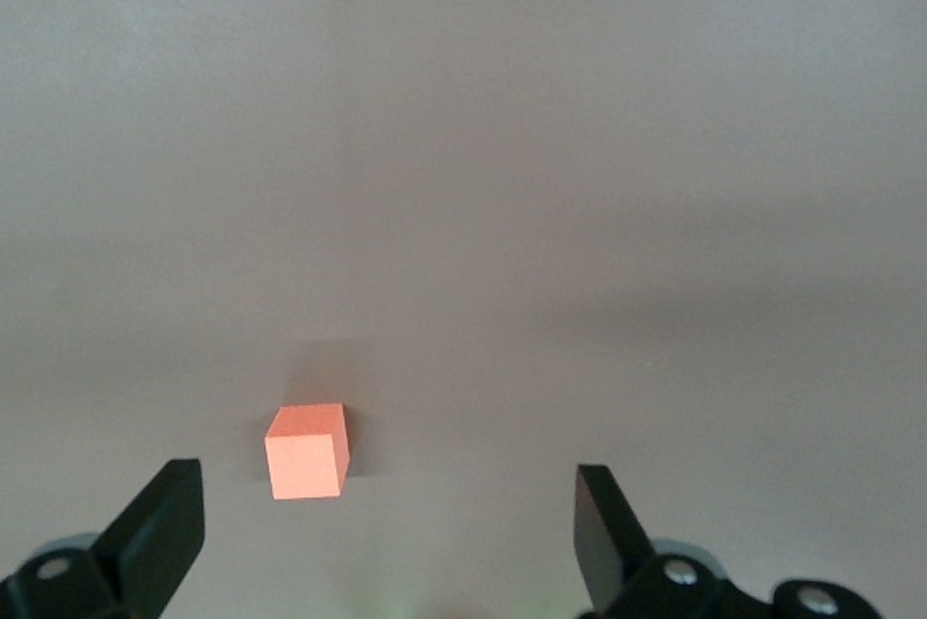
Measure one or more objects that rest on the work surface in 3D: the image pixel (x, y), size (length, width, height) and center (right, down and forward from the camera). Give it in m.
1. orange cube: [307, 452]; [0.070, 0.065, 0.058]; [-0.140, 0.127, 0.603] m

